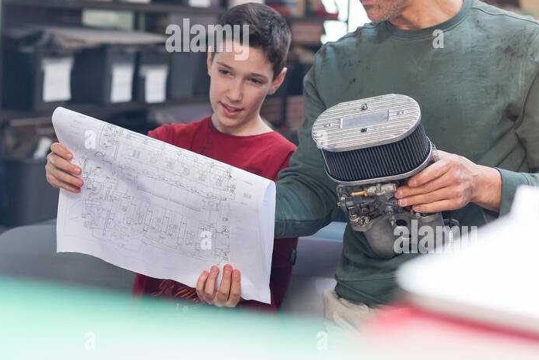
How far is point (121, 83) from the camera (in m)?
4.500
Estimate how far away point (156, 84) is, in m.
4.754
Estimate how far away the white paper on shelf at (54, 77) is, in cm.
412.9
